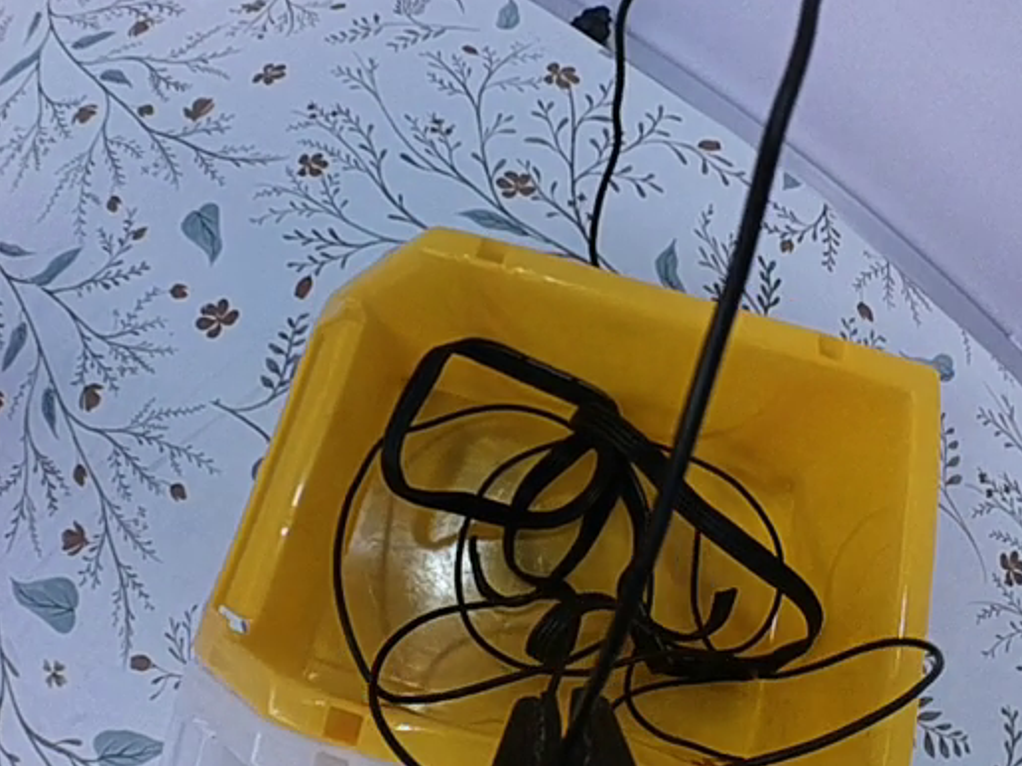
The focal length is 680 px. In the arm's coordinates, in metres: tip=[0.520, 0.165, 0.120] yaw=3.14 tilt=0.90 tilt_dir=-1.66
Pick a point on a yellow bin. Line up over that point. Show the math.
Yellow bin: at (822, 421)
Spot straight below the gripper: (527, 703)
Offset right in the image ≈ 0.080 m
Offset up in the image ≈ 0.071 m
Image right, in the arm's axes = (cos(yaw), sin(yaw)) = (cos(3.14), sin(3.14)) = (-1.000, 0.002)
Image up, in the arm's axes = (-sin(yaw), cos(yaw)) = (-0.002, -1.000)
Move = offset right · image right + offset up · image up = 0.080 · (-1.000, 0.002) + 0.071 · (-0.002, -1.000) = (-0.080, -0.071) m
New position = tip + move = (0.520, 0.165) + (-0.080, -0.071) = (0.440, 0.094) m
Length of the move = √((-0.080)² + (-0.071)²) = 0.107 m
Lined up already (within 0.02 m)? 0.107 ≥ 0.02, so no
